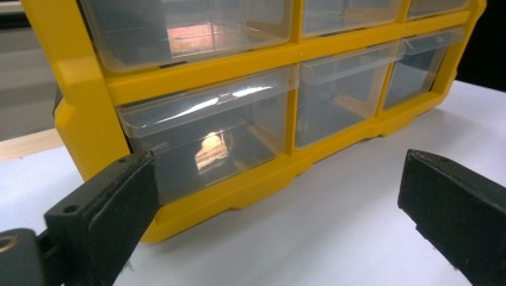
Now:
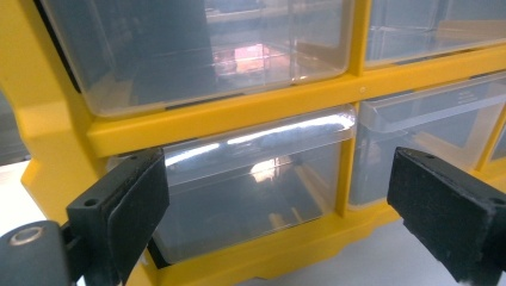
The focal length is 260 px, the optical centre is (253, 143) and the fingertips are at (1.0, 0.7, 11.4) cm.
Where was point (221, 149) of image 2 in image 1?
[204, 99]
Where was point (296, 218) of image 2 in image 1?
[256, 161]
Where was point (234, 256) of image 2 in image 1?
[211, 194]
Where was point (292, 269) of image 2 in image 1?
[256, 200]
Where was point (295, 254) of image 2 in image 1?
[258, 186]
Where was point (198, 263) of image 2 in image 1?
[184, 203]
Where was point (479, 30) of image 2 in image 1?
[370, 15]
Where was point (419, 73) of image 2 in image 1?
[336, 42]
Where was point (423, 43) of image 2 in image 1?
[336, 23]
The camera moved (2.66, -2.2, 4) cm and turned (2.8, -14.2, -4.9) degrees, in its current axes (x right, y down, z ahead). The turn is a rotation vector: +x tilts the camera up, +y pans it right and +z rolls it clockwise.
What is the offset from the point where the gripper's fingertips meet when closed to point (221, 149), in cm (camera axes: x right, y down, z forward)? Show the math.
Match in image 1: (204, 99)
Lens distortion: small
Without the rotation = (204, 99) rotated by (-2.8, 14.2, 4.9) degrees = (272, 111)
Disparity in x = 272 − 221 = 51 px
Pixels from centre = 272 − 253 = 19 px
Depth = (focal length × move right − pixels from centre × move ahead) / disparity = (260 × 2.66 − 19 × 4) / 51 = (691.6 − 76) / 51 = 615.6 / 51 = 12.1 cm
Right of the camera = (x − centre x) × depth / focal length = (221 − 253) × 12.1 / 260 = -1.5 cm
Down from the camera = (y − centre y) × depth / focal length = (149 − 143) × 12.1 / 260 = 0.3 cm
From the fingertips = (right, down, depth) − fingertips = (-1.5, 0.3, 12.1) − (1.0, 0.7, 11.4) = (-2.5, -0.4, 0.7) cm
Is that point where the fingertips would close? maybe
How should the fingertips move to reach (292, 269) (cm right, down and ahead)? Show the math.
Match in image 1: (256, 200)
Lens distortion: small
Without the rotation = (256, 200) rotated by (-2.8, 14.2, 4.9) degrees = (317, 218)
Disparity in y = 218 − 269 = -51 px
Pixels from centre = 218 − 143 = 75 px
Depth = (focal length × move down − pixels from centre × move ahead) / disparity = (260 × (-2.2) − 75 × 4) / (-51) = (-572 − 300) / (-51) = -872 / (-51) = 17.1 cm
Right of the camera = (x − centre x) × depth / focal length = (292 − 253) × 17.1 / 260 = 2.6 cm
Down from the camera = (y − centre y) × depth / focal length = (269 − 143) × 17.1 / 260 = 8.3 cm
From the fingertips = (right, down, depth) − fingertips = (2.6, 8.3, 17.1) − (1.0, 0.7, 11.4) = (1.6, 7.6, 5.7) cm
Is that point where the fingertips would close? no
